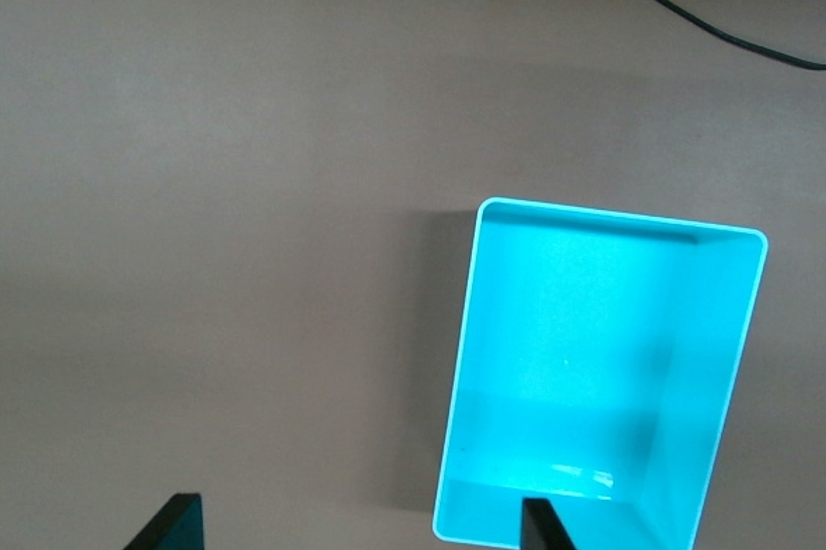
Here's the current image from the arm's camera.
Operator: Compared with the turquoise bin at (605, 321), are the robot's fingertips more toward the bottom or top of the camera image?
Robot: bottom
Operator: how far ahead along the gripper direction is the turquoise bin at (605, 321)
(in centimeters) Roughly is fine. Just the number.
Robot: 37
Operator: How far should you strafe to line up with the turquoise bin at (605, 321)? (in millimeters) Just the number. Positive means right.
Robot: 215
